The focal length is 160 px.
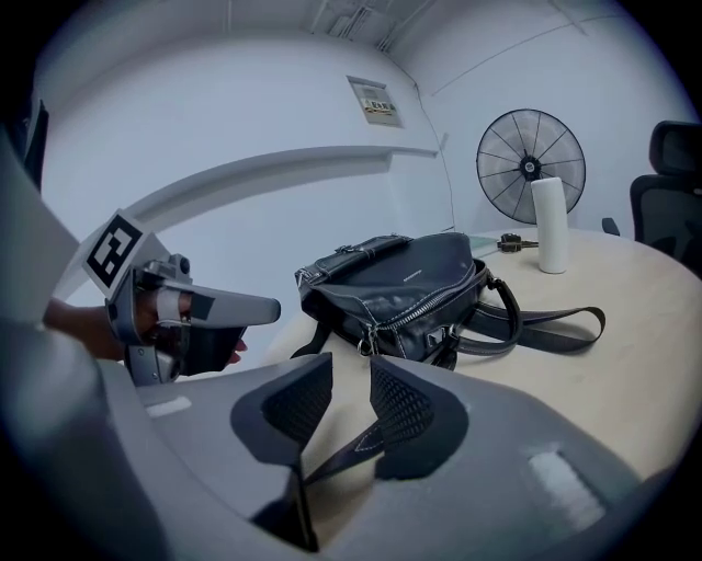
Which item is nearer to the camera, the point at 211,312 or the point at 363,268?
the point at 211,312

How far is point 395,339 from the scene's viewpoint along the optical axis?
0.15 m

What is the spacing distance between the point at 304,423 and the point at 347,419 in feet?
0.28

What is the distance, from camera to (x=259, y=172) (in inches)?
31.11

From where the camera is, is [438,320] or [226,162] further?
[226,162]

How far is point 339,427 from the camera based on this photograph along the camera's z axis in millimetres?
126

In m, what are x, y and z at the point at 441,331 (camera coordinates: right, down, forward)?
(0.091, 0.057, 0.153)

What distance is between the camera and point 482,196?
111.0 cm

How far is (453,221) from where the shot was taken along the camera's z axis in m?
1.41

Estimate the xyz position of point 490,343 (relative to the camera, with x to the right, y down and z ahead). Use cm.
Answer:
(13.9, 6.8, 13.1)

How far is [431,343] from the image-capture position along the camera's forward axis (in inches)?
6.00

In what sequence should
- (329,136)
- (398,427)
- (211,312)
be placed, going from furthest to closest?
1. (329,136)
2. (211,312)
3. (398,427)

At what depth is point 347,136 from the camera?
34.21 inches

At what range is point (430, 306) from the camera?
14.9cm

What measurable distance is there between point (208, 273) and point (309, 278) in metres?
0.82

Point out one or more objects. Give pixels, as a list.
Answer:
- strap (346,460)

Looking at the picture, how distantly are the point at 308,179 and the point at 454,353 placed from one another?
1106mm

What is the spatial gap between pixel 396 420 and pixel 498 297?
0.26 metres
